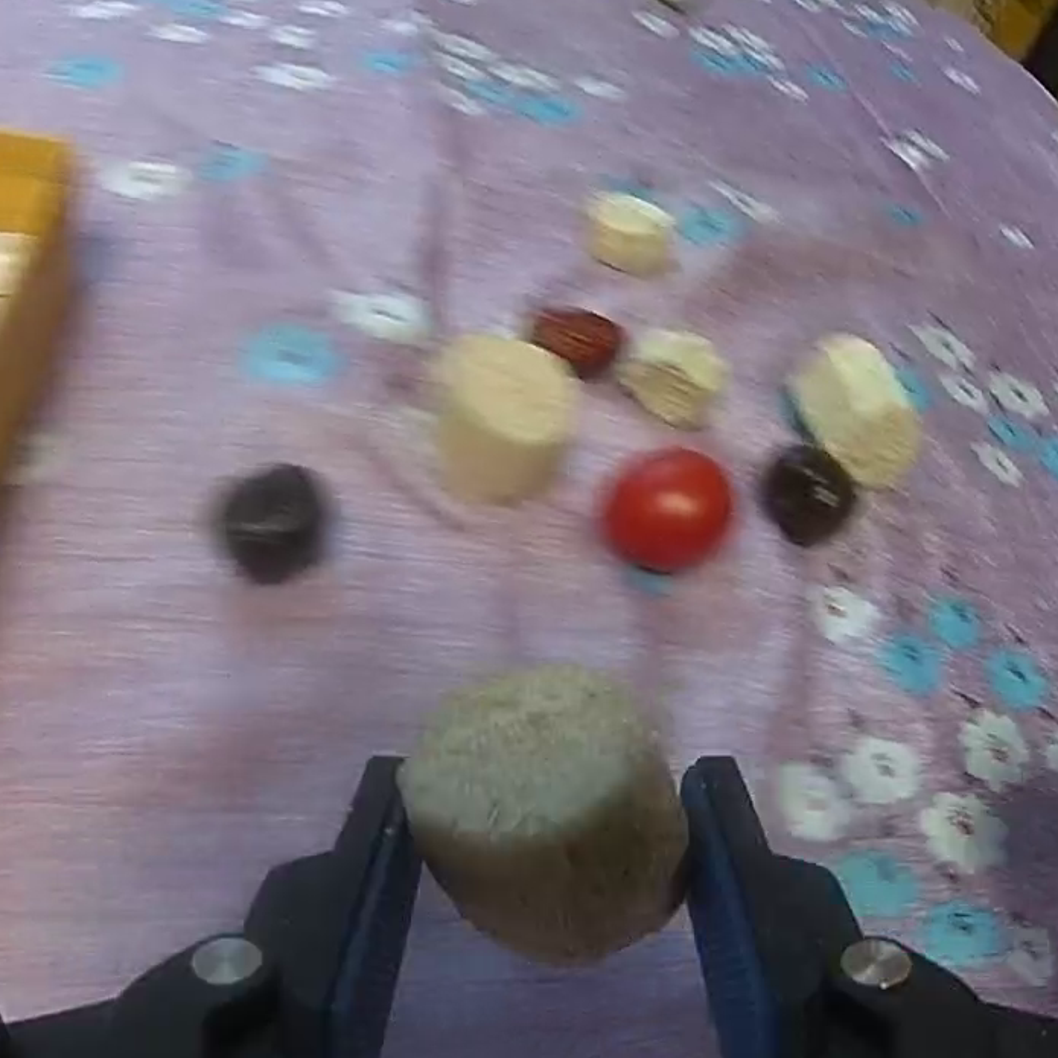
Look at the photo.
1. Could a parallel gripper set to 1.9 inches close around the red tomato located at column 666, row 518? True or false?
True
